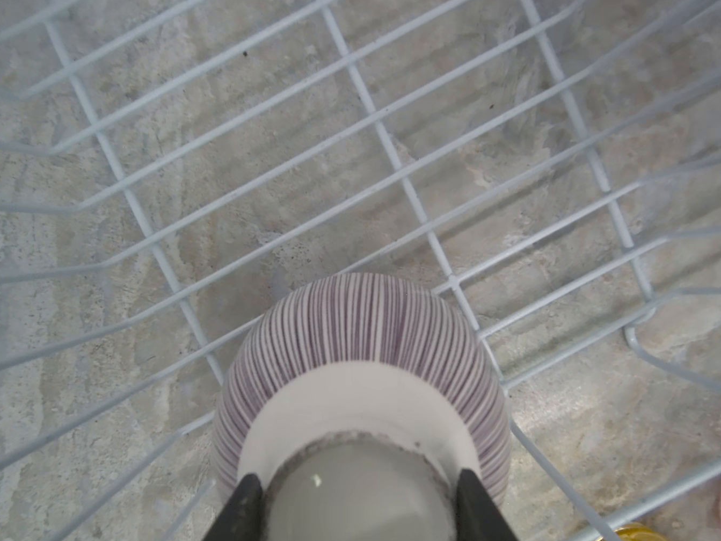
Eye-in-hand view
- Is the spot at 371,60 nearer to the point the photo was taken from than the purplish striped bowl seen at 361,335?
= no
